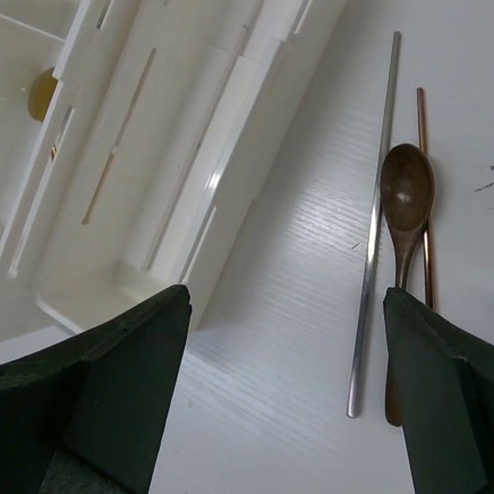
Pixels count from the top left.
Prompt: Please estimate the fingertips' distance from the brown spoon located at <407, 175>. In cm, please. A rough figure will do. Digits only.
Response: 13

